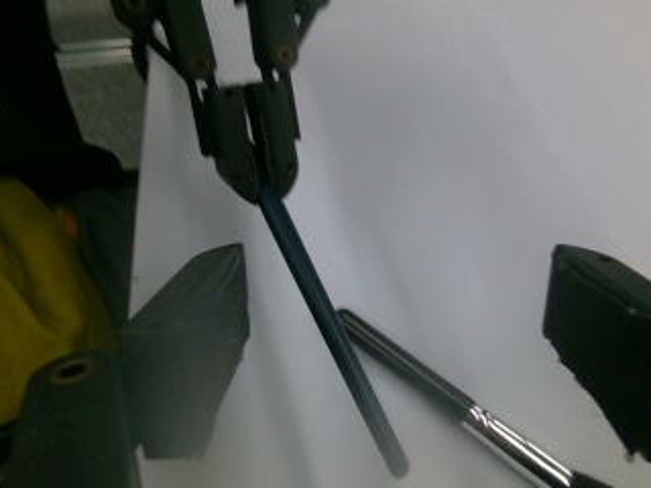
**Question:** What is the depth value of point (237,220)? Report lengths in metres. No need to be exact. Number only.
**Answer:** 0.24

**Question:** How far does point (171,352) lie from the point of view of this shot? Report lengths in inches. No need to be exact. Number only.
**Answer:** 3

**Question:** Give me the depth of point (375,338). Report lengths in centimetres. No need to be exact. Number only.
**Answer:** 20

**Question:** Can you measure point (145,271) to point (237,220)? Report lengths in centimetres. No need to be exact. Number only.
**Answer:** 5

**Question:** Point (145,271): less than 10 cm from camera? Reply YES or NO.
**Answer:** NO.

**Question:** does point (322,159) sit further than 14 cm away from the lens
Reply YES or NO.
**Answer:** YES.

